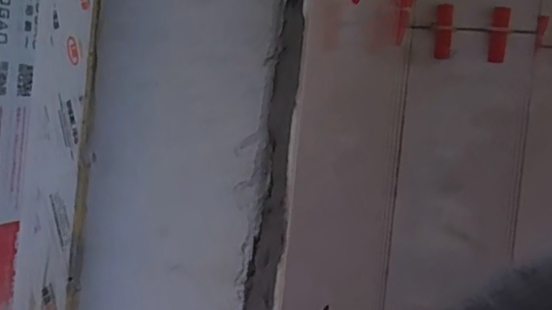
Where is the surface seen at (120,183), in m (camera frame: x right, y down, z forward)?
(-0.115, 0.021, 0.437)

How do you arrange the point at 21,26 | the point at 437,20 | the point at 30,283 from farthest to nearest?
1. the point at 437,20
2. the point at 30,283
3. the point at 21,26

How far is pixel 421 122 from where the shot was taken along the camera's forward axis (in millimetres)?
807

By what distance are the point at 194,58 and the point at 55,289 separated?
196 millimetres

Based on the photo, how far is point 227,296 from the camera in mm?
416

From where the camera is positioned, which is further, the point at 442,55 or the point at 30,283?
the point at 442,55

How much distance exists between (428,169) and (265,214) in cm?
43.8

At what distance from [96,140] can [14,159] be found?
0.233ft

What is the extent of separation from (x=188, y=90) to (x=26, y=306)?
184 mm

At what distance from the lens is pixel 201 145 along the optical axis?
1.363 ft

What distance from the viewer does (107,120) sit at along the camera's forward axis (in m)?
0.44

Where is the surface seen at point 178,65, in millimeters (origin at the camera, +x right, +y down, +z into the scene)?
(-69, -63, 414)

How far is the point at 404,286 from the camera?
0.82m

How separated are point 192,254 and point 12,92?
16.3 centimetres

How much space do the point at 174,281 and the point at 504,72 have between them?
21.22 inches

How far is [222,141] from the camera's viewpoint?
410mm

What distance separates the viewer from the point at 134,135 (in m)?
0.43

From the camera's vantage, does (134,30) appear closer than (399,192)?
Yes

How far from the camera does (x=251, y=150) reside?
1.323ft

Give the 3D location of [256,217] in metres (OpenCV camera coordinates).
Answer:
(-0.014, 0.043, 0.409)

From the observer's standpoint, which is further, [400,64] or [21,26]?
[400,64]

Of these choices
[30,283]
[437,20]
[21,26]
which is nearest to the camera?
[21,26]

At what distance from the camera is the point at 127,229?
0.44 m
